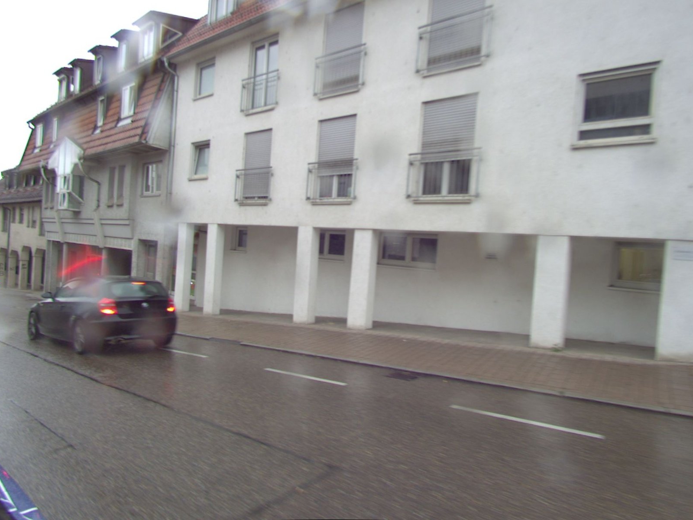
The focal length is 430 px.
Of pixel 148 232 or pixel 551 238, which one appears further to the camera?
pixel 148 232

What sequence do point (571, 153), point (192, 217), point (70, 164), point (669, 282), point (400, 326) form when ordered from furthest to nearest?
point (70, 164) → point (192, 217) → point (400, 326) → point (669, 282) → point (571, 153)

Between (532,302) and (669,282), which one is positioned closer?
(669,282)

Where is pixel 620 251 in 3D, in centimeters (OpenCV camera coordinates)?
(552, -17, 885)

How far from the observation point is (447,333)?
1046cm

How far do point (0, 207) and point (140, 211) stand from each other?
2934cm

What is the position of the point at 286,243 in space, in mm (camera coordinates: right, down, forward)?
(-2006, -531, 14401)

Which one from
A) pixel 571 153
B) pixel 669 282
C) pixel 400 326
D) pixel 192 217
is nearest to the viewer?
pixel 571 153

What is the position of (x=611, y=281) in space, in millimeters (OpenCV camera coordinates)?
(5289, 425, 8777)

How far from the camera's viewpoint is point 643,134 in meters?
7.26

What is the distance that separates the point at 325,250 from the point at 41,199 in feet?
69.7

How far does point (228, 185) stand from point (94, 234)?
10.8 m

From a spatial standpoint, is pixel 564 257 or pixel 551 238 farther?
pixel 551 238

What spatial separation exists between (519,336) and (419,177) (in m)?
4.11

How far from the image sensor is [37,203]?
28283 millimetres

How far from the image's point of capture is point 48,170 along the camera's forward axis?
23.5m

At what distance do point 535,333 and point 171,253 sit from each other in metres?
13.6

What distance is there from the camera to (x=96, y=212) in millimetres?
19657

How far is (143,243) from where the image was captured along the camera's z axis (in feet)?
59.0

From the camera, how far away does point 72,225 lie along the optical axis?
2217 centimetres

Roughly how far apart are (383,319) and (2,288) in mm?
14906

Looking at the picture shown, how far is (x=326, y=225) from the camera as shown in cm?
1130

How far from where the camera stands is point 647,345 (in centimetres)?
835
